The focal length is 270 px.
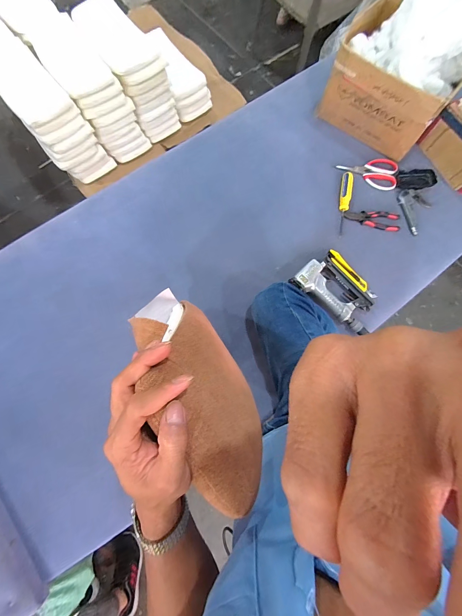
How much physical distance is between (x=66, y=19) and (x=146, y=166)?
42.05 inches

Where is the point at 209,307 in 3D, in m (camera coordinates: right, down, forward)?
(-0.055, -0.001, 0.697)

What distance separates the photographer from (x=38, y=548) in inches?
22.64

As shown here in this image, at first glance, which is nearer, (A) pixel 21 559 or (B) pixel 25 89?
(A) pixel 21 559

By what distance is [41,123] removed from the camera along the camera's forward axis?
43.67 inches

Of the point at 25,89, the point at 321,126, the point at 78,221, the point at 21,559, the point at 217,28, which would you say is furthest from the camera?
the point at 217,28

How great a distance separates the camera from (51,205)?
157.7cm

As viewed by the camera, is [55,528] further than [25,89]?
No

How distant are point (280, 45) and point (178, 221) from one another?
2.190m

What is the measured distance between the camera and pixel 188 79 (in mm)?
1399

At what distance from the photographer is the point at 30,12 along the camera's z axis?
1.229 meters

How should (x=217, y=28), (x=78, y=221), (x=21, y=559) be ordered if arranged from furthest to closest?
(x=217, y=28) > (x=78, y=221) > (x=21, y=559)

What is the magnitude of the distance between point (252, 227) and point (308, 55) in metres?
1.515

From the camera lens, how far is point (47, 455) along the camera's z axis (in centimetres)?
63.4

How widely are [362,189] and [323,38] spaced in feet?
4.367

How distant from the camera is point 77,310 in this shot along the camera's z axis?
2.252ft

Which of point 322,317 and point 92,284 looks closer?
point 322,317

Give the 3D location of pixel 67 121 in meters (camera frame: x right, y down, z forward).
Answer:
(-0.695, -0.791, 1.159)

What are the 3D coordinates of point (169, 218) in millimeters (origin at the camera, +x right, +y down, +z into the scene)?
(-175, -254, 777)

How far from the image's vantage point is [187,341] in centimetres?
32.2

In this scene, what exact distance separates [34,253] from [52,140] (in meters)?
0.824

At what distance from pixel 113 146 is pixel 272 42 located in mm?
1633

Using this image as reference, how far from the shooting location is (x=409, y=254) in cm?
76.3
